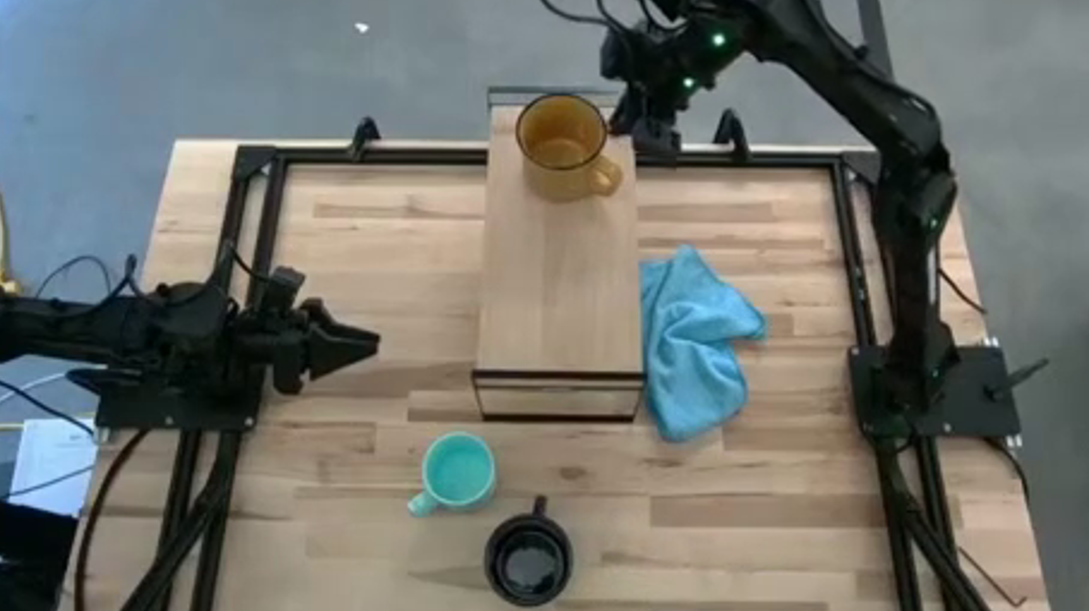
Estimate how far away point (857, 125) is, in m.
0.702
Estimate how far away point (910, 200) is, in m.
0.703
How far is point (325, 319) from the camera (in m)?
0.897
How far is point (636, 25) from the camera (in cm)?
85.5
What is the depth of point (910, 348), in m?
0.895
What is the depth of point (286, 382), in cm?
78.6
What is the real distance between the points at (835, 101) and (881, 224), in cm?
13.4
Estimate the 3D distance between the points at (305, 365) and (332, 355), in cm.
3.3
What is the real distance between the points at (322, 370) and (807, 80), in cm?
58.0
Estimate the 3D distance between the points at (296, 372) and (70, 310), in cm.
27.9
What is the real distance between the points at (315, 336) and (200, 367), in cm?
19.0
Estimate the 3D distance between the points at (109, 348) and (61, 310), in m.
0.079
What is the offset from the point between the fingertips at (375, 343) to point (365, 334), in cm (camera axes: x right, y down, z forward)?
-1.4, -1.0, 1.4
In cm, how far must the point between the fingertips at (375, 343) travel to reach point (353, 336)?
3.3
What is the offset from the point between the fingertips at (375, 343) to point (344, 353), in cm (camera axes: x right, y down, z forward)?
-2.7, 0.8, -3.6
